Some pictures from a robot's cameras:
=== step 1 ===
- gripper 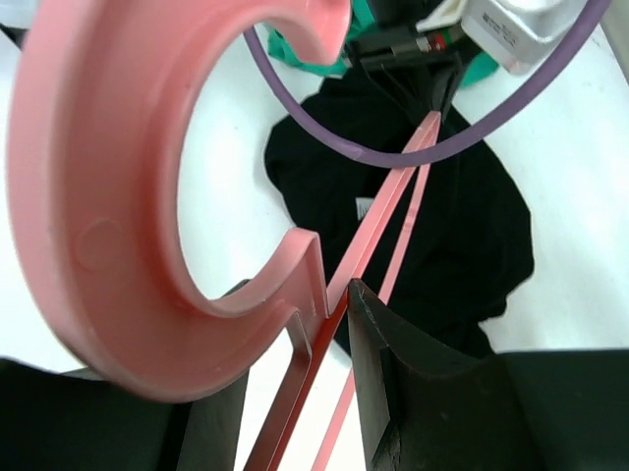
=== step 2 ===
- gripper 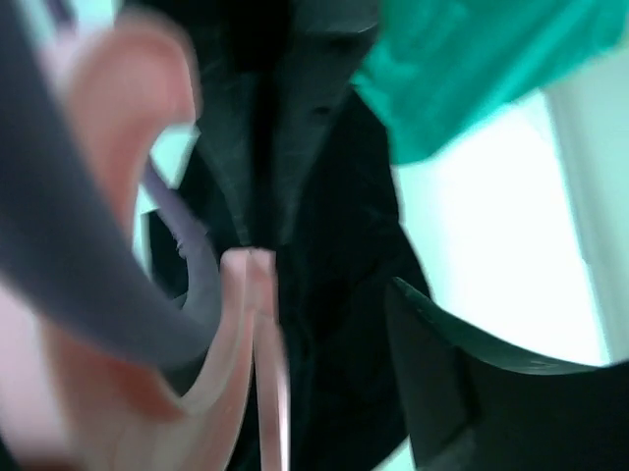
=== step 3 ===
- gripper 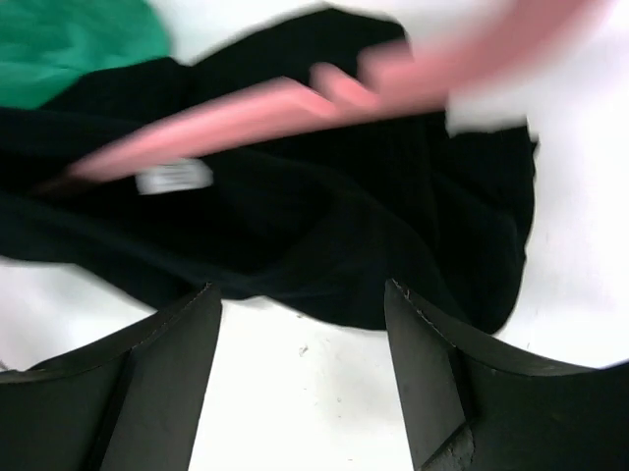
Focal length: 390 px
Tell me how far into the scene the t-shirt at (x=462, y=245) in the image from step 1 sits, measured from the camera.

It's 41.9 cm away.

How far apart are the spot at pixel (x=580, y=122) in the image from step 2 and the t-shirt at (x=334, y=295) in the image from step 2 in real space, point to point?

The distance is about 46.7 cm.

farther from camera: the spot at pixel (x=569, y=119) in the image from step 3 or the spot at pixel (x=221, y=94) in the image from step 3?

The spot at pixel (x=221, y=94) in the image from step 3 is more distant.

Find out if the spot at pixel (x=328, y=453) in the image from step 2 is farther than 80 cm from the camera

No.

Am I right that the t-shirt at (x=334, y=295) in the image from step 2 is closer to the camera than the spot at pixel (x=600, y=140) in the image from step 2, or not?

Yes.

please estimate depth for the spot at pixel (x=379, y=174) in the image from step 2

Roughly 43.6 cm.

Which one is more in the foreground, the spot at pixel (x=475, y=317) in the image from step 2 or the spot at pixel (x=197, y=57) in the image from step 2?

The spot at pixel (x=197, y=57) in the image from step 2, I think.

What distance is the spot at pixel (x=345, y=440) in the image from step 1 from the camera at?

Somewhere near 38.5 cm.

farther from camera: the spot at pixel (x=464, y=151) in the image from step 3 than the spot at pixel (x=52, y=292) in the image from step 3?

No.

